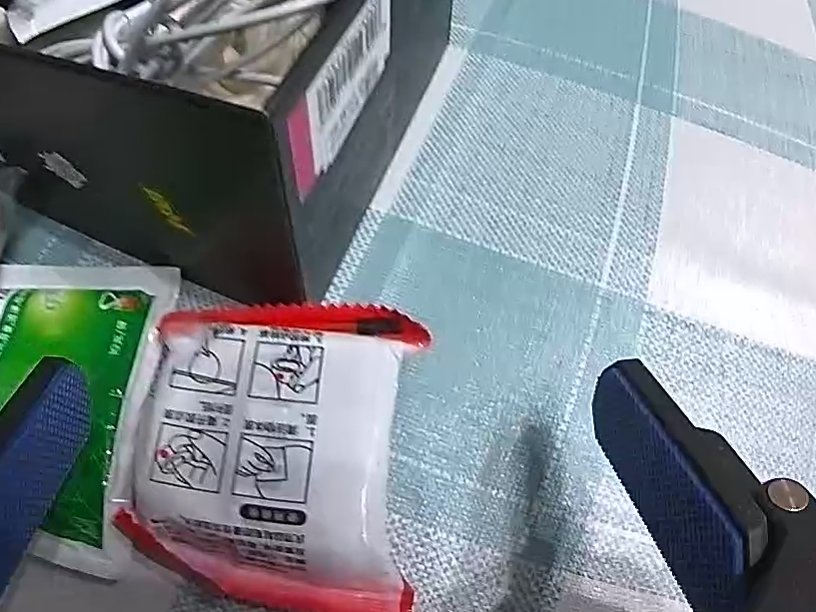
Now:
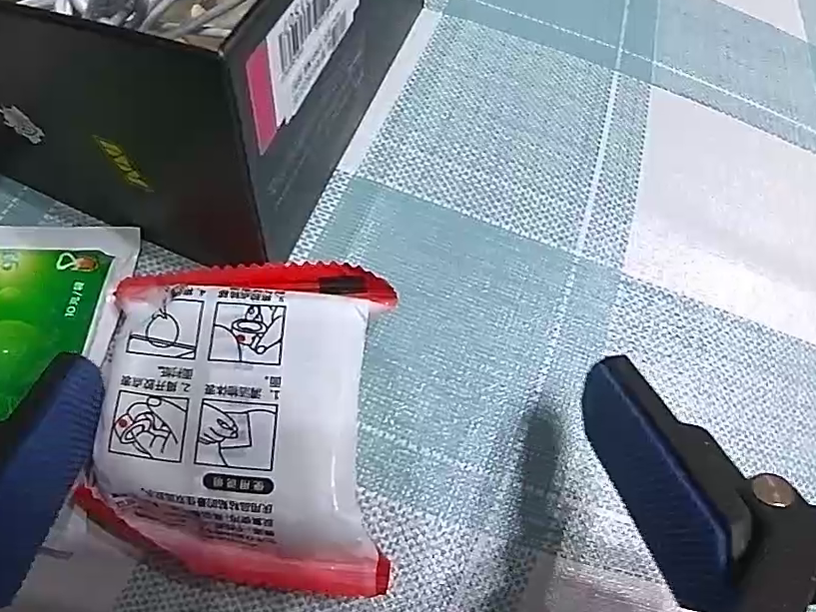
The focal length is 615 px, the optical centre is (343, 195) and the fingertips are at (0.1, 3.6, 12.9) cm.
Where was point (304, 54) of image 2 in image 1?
[339, 104]
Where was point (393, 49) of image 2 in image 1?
[420, 88]
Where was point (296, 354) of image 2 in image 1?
[332, 393]
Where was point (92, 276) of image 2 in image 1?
[134, 315]
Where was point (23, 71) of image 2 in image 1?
[65, 120]
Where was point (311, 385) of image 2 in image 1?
[346, 423]
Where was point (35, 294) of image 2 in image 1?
[79, 333]
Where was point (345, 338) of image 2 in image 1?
[379, 378]
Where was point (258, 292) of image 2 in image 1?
[296, 332]
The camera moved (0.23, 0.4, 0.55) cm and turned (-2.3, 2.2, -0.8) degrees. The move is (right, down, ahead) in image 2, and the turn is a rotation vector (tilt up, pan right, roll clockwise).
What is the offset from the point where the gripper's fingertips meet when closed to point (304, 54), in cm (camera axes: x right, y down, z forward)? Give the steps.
Match in image 1: (339, 104)
Lens distortion: too large to triangulate
Estimated depth ≈ 11.4 cm
Right of the camera = (x − centre x) × depth ÷ focal length = (304 − 343) × 11.4 ÷ 615 = -0.7 cm
Down from the camera = (y − centre y) × depth ÷ focal length = (54 − 195) × 11.4 ÷ 615 = -2.6 cm
Offset = (right, down, depth) − fingertips = (-0.7, -2.6, 11.4) − (0.1, 3.6, 12.9) = (-0.8, -6.2, -1.5) cm
If I closed now, would that point be between the fingertips? no
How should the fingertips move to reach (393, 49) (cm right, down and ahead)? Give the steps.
Match in image 1: (420, 88)
Lens distortion: too large to triangulate
Estimated depth ≈ 18.4 cm
Right of the camera = (x − centre x) × depth ÷ focal length = (393 − 343) × 18.4 ÷ 615 = 1.5 cm
Down from the camera = (y − centre y) × depth ÷ focal length = (49 − 195) × 18.4 ÷ 615 = -4.4 cm
Offset = (right, down, depth) − fingertips = (1.5, -4.4, 18.4) − (0.1, 3.6, 12.9) = (1.4, -8.0, 5.5) cm
If I closed now, would that point be between the fingertips? no
